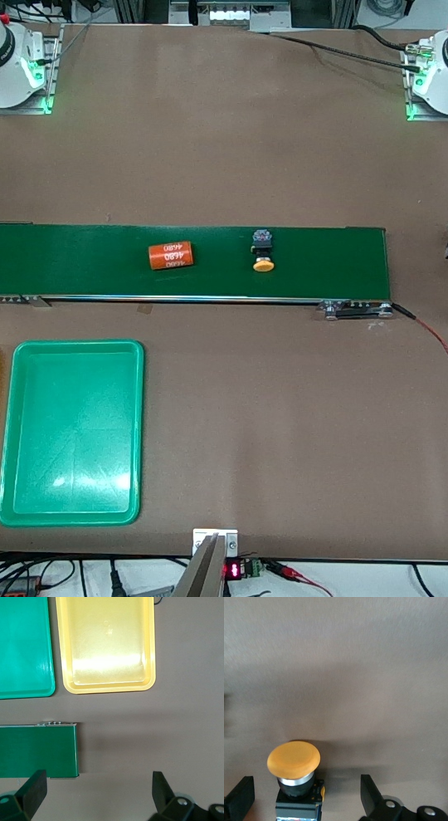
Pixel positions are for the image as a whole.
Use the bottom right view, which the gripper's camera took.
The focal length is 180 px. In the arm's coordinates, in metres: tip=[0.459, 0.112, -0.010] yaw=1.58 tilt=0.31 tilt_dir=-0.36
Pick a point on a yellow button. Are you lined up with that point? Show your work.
Yellow button: pixel (293, 777)
Where the gripper would land: (308, 779)
Gap right in the image ≈ -0.003 m
Gap up in the image ≈ 0.031 m
Image right, in the arm's axes = (cos(yaw), sin(yaw)) = (cos(1.58), sin(1.58)) = (-0.009, 1.000)
Image up, in the arm's axes = (-sin(yaw), cos(yaw)) = (-1.000, -0.009)
Move = gap right × image right + gap up × image up = -0.003 × (-0.009, 1.000) + 0.031 × (-1.000, -0.009) = (-0.031, -0.003) m
Target = tip + move = (0.459, 0.112) + (-0.031, -0.003) = (0.428, 0.109) m
Distance to move = √((-0.031)² + (-0.003)²) = 0.031 m
Lined up (within 0.02 m)? 0.031 ≥ 0.02, so no
